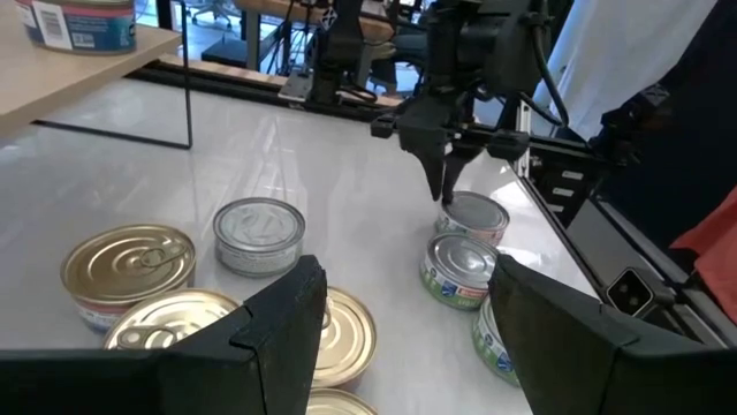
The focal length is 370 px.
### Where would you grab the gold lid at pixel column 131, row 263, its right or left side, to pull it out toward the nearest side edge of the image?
Left.

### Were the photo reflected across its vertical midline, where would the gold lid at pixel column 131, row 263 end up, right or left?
Right.

